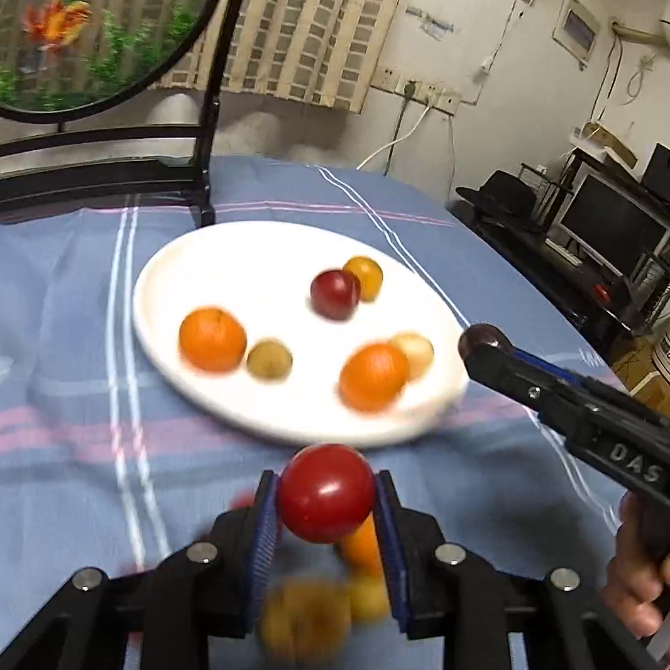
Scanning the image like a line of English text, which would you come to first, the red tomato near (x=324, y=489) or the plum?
The red tomato
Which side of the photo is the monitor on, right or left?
Right
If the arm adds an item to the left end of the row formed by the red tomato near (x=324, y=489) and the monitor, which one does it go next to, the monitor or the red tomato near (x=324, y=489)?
The red tomato
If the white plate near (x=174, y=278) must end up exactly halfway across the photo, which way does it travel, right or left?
Right
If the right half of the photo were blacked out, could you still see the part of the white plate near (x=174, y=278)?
Yes
